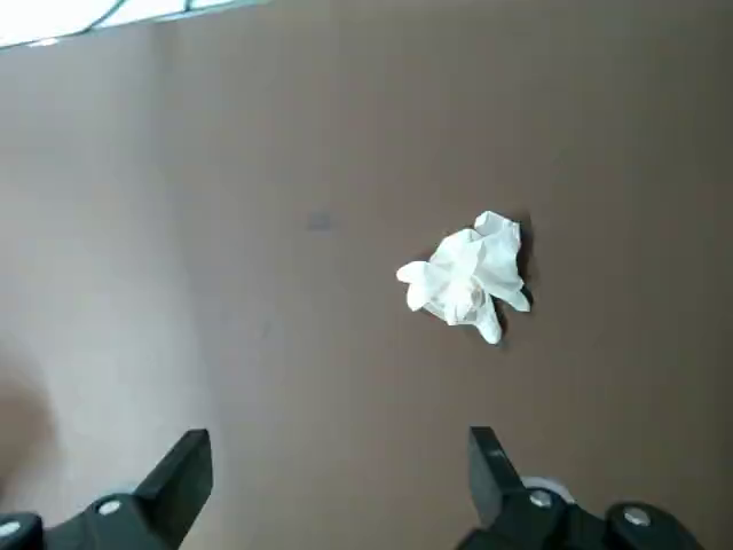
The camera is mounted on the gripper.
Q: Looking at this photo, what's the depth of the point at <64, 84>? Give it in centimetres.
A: approx. 51.8 centimetres
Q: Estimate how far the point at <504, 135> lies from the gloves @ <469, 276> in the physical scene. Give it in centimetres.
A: approx. 17.0 centimetres
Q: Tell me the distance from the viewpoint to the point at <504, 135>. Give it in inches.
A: approx. 20.3 inches
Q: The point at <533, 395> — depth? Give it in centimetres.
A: approx. 55.0 centimetres
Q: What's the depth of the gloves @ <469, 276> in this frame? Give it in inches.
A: approx. 20.0 inches
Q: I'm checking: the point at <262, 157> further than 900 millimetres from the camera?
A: no
